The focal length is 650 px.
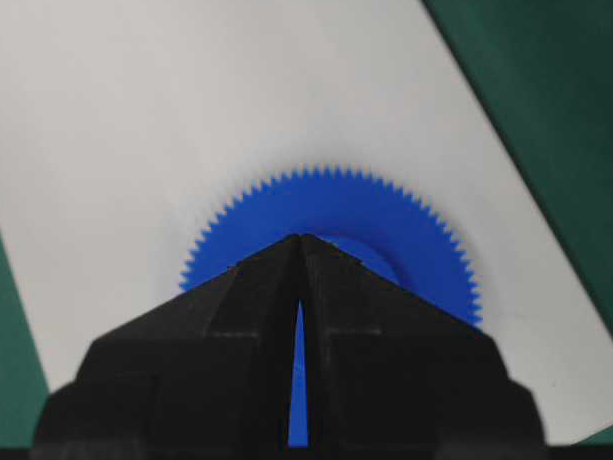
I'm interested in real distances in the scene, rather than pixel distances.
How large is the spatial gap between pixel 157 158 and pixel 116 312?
74 mm

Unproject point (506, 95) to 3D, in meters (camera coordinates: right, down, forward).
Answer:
(0.094, -0.063, 0.306)

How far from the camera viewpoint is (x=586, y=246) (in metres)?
0.285

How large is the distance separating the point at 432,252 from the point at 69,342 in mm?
163

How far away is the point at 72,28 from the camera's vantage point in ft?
1.074

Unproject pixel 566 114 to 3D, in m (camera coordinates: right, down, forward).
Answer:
(0.120, -0.053, 0.301)

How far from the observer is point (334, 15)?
32.5cm

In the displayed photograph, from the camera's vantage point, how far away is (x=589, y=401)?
264mm

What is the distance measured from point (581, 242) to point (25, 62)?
27.9cm

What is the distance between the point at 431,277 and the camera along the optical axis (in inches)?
10.89

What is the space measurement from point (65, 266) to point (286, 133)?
0.118 metres

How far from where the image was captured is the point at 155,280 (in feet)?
0.941

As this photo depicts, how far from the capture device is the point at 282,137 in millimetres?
305

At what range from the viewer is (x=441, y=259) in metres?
0.278

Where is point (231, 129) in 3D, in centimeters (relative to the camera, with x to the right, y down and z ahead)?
(-3.5, -4.7, 30.7)

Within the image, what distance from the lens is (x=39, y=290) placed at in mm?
292

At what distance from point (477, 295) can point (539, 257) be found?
0.109ft
